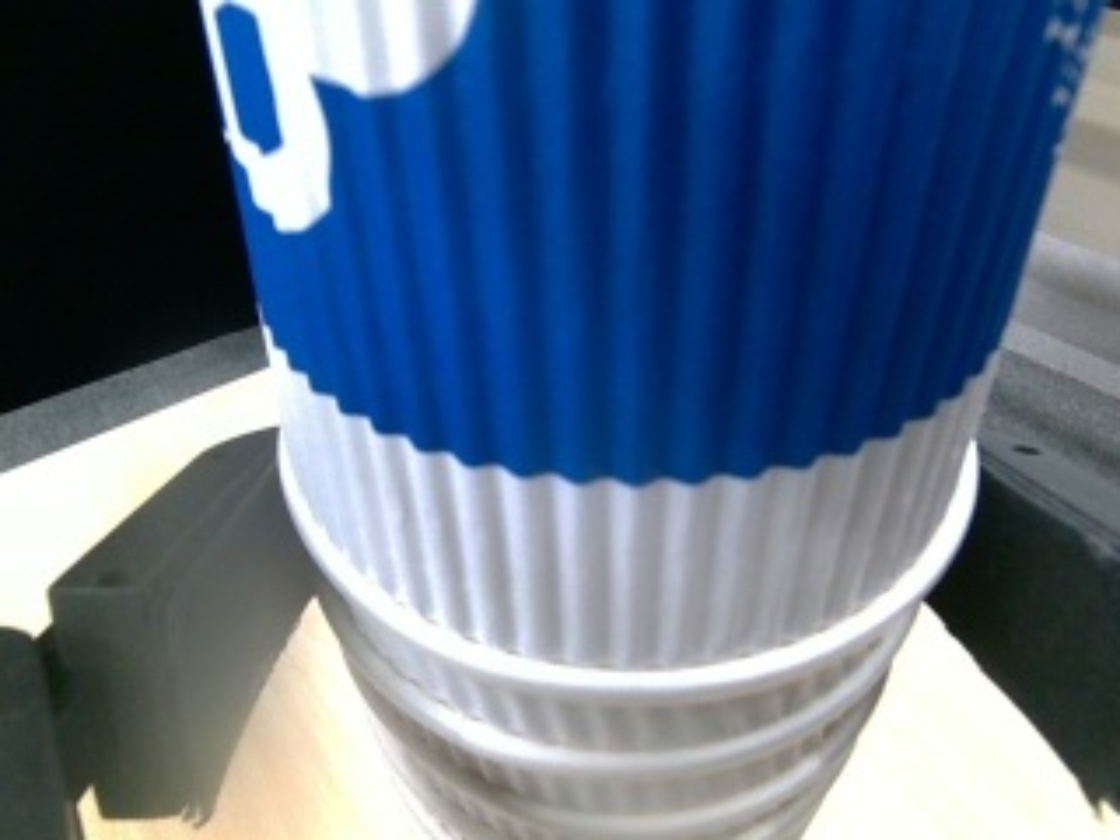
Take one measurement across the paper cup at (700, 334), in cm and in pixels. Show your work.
Actual size ~ 5.3 cm
Edge pixels: (271, 334), (999, 334)
Size in the image = 999 - 271 = 728 px
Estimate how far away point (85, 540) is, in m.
0.423
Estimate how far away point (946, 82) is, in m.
0.039
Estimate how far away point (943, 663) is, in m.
0.350
